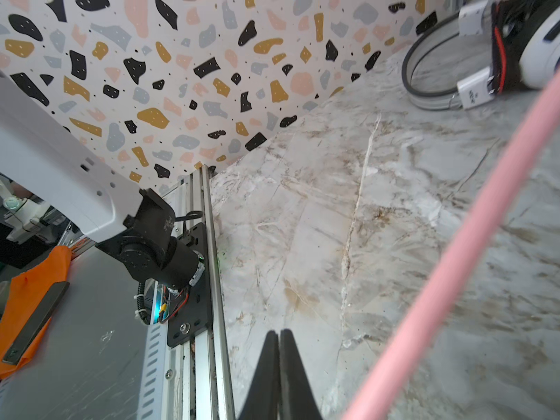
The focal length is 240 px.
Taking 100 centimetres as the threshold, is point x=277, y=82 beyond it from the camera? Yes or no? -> no
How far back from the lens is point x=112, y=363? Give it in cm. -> 35.8 centimetres
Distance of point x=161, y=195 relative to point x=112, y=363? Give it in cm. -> 37.9 centimetres
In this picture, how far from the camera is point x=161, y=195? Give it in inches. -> 24.9 inches
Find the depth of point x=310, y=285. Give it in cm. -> 29.2 centimetres
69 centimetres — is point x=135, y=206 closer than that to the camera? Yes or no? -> yes
